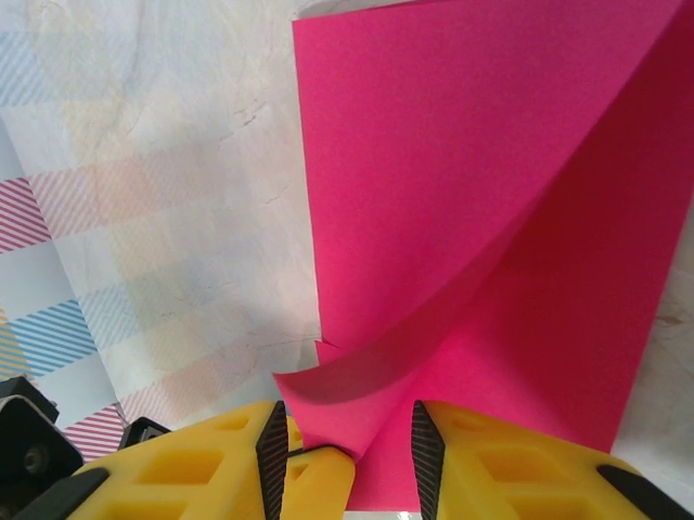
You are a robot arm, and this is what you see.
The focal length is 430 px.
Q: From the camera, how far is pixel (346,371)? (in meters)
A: Around 0.141 m.
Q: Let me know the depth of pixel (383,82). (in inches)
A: Around 3.9 in.
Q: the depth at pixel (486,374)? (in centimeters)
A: Around 10.4 cm.
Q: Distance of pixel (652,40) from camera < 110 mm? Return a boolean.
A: True
